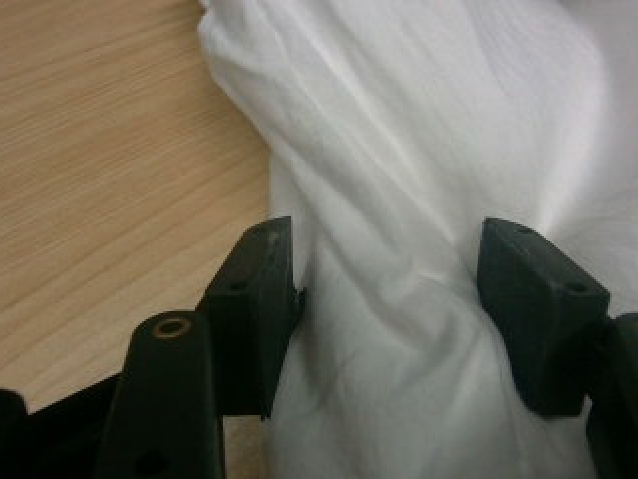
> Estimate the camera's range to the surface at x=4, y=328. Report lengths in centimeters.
12
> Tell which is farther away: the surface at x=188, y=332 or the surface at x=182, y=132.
surface at x=182, y=132
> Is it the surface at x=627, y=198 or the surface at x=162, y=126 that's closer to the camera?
surface at x=627, y=198
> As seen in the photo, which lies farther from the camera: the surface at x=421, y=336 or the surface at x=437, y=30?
surface at x=437, y=30
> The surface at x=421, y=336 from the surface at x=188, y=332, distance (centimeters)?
5
